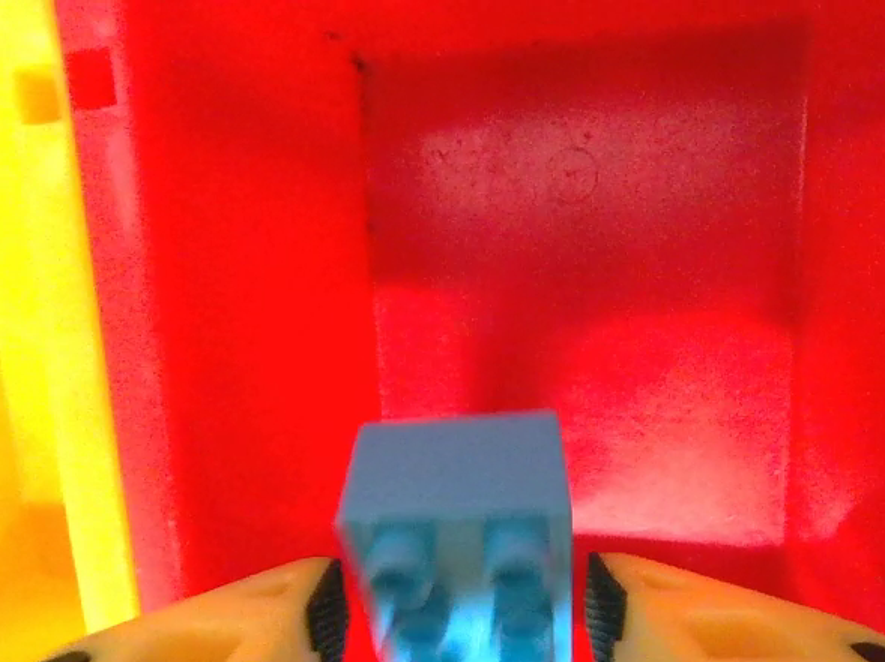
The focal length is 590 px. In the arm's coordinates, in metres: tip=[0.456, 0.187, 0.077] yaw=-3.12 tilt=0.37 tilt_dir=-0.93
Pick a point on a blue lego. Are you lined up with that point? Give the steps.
Blue lego: at (454, 481)
Where the gripper would land: (465, 583)
Error right in the picture ≈ -0.002 m
Error up in the picture ≈ 0.016 m
Picture right, in the arm's axes = (cos(yaw), sin(yaw)) = (cos(-3.12), sin(-3.12)) = (-1.000, -0.022)
Picture up, in the arm's axes = (-sin(yaw), cos(yaw)) = (0.022, -1.000)
Move = error right · picture right + error up · picture up = -0.002 · (-1.000, -0.022) + 0.016 · (0.022, -1.000) = (0.002, -0.016) m
New position = tip + move = (0.456, 0.187) + (0.002, -0.016) = (0.458, 0.171) m
Length of the move = √(0.002² + (-0.016)²) = 0.016 m
Lined up (within 0.02 m)? 0.016 < 0.02, so yes
